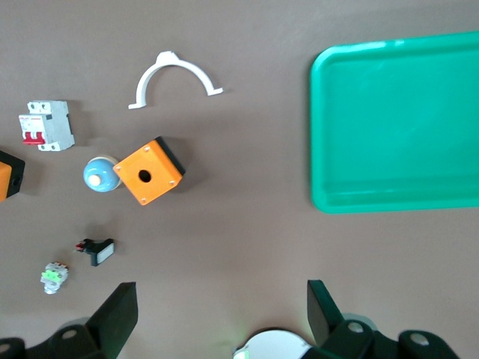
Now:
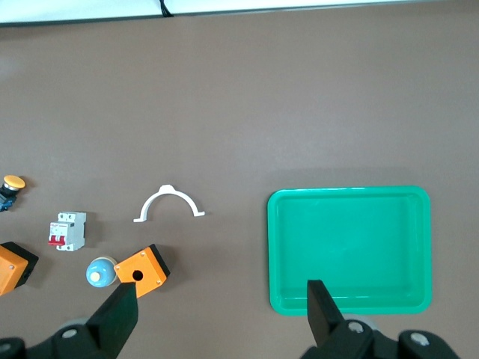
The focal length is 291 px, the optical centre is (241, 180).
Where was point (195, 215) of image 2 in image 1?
[210, 93]
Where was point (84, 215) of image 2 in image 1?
[64, 104]
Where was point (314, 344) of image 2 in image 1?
[362, 242]
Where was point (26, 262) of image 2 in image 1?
[9, 167]
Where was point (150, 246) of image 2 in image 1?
[156, 139]
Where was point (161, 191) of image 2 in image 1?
[159, 62]
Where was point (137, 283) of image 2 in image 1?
[145, 185]
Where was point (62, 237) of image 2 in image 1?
[39, 133]
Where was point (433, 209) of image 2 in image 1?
out of view
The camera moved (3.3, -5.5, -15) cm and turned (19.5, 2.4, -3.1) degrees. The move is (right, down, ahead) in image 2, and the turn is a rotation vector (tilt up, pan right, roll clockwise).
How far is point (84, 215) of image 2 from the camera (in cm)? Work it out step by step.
Same point in image 1: (64, 104)
Lens distortion: small
Corrected for the turn = (64, 104) rotated by (-19.5, -2.4, 3.1) degrees = (55, 194)
Disparity in x = 55 - 84 = -29 px
Pixels from centre = 55 - 241 = -186 px
Depth = (focal length * move right - pixels from centre * move ahead) / disparity = (291 * 3.3 - (-186) * (-15)) / (-29) = (960.3 - 2790) / (-29) = -1829.7 / (-29) = 63.1 cm
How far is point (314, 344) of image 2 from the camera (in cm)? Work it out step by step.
Same point in image 1: (362, 242)
Lens distortion: small
Corrected for the turn = (362, 242) rotated by (-19.5, -2.4, 3.1) degrees = (358, 364)
Disparity in x = 358 - 314 = 44 px
Pixels from centre = 358 - 241 = 117 px
Depth = (focal length * move right - pixels from centre * move ahead) / disparity = (291 * 3.3 - 117 * (-15)) / 44 = (960.3 - (-1755)) / 44 = 2715.3 / 44 = 61.7 cm
